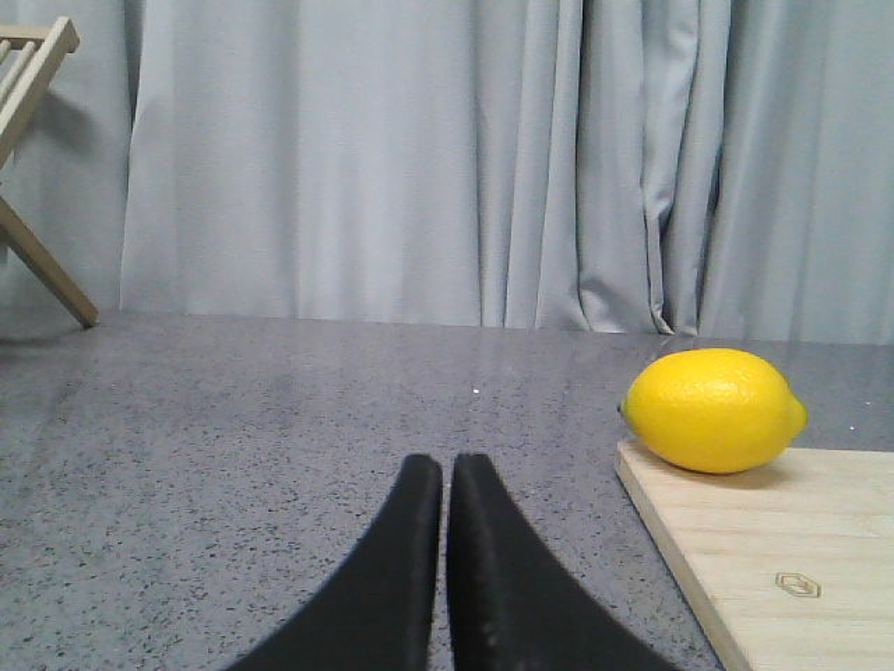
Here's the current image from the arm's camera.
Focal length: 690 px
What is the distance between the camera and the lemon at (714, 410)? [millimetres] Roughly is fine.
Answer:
350 millimetres
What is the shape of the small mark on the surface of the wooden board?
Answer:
The small mark is shaped like an elongated hexagon.
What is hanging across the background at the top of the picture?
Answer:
A pale grey curtain.
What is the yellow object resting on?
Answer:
The yellow object is resting on a light wooden board.
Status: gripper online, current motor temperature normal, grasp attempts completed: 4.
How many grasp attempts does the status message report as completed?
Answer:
The status message reports that 4 grasp attempts have been completed.
